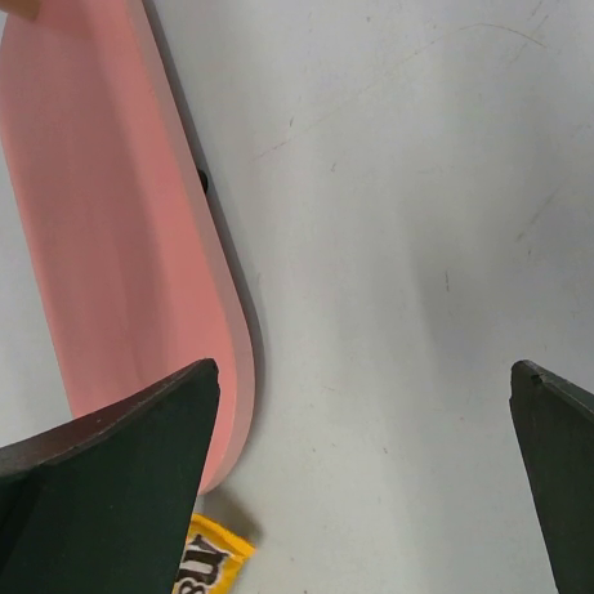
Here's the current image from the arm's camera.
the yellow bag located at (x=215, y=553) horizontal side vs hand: Left
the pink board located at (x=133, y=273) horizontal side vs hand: Left
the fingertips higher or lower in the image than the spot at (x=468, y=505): Higher
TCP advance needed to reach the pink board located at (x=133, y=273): 0.138 m
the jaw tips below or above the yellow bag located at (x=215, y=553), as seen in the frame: Above
